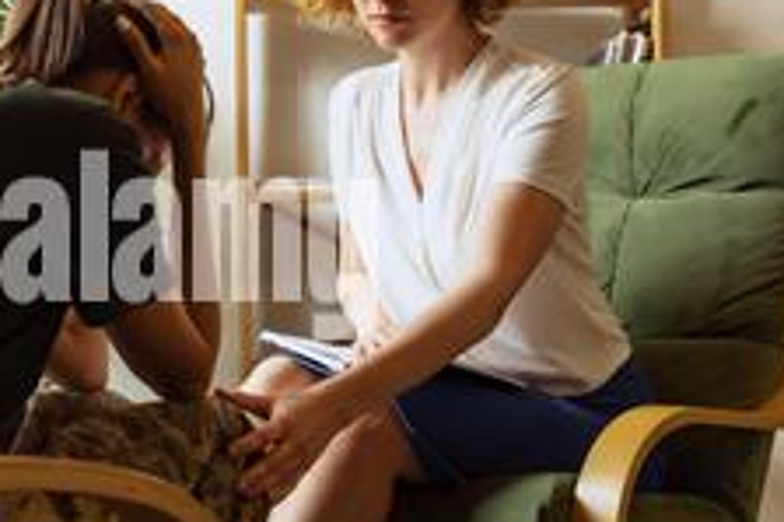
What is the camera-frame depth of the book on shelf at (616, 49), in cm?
305.5
